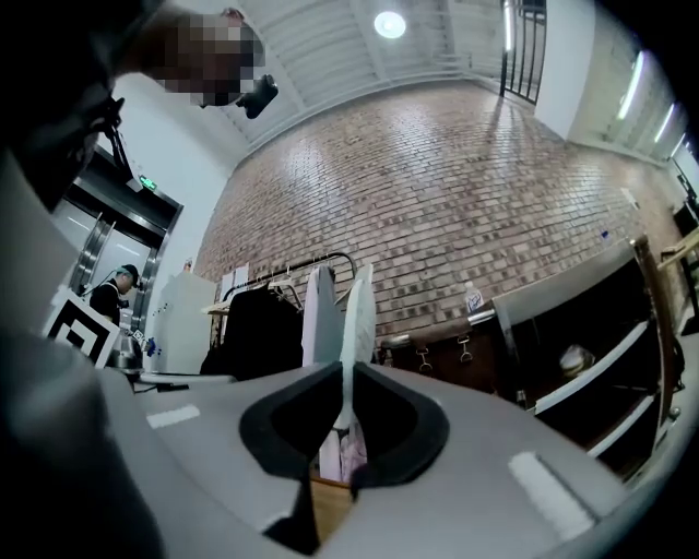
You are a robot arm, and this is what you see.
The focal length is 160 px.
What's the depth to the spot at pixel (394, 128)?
about 150.6 centimeters
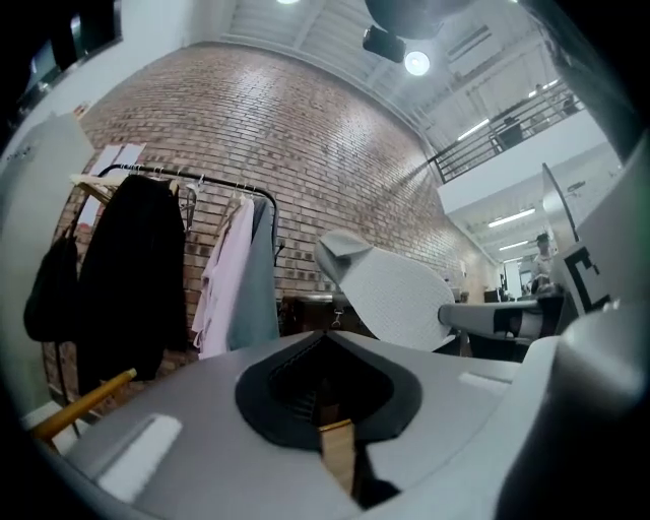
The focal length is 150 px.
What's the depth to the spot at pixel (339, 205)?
about 115.8 centimeters
